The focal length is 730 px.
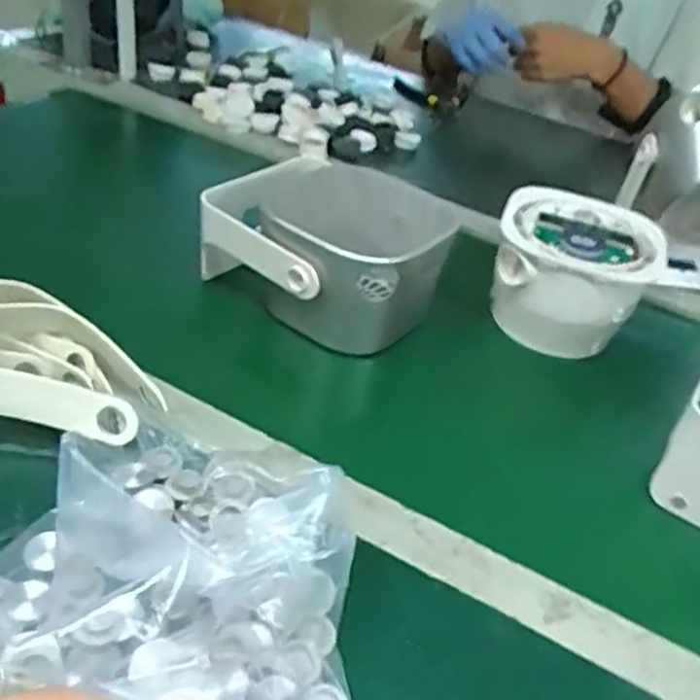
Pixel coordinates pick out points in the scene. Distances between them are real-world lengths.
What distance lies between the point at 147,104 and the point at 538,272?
0.652 m

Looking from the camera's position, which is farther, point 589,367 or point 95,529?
point 589,367

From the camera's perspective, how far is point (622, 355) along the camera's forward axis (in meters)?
0.690

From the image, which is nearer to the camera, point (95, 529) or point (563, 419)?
point (95, 529)

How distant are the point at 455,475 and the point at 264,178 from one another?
336mm

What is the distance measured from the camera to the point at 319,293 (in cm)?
57.6

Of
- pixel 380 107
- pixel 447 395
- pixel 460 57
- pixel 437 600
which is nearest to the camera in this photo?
pixel 437 600

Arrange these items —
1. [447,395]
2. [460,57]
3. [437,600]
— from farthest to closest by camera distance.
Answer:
[460,57] → [447,395] → [437,600]

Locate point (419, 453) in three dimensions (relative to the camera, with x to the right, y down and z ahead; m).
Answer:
(0.066, 0.099, 0.693)

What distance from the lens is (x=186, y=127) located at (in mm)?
978

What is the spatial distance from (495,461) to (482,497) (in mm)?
40

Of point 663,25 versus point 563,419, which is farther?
point 663,25

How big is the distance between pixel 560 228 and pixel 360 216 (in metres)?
0.175

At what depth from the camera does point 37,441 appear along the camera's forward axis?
46.4cm

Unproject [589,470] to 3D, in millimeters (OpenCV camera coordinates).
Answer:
(237, 119, 720)

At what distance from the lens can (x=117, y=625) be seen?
1.170 ft

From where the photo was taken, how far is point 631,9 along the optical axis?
1101 millimetres

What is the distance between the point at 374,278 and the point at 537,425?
21.4cm

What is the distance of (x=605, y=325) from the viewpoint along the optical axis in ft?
2.012

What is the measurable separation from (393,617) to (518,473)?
14.00 inches

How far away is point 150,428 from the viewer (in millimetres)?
469

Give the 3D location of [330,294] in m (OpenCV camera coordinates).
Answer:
(-0.016, -0.044, 0.573)

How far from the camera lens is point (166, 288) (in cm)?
137.8
